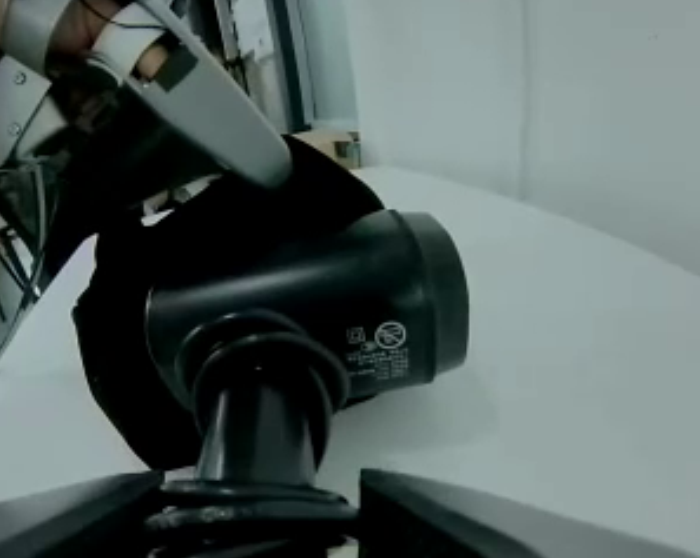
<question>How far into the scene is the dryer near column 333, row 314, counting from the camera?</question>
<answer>13.4 cm.</answer>
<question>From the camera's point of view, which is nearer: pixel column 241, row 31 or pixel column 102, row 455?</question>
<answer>Pixel column 102, row 455.</answer>
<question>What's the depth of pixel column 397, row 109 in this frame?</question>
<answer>67.1 cm.</answer>
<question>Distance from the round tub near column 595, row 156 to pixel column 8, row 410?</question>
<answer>I'd need a view that shows the round tub, and this one doesn't.</answer>
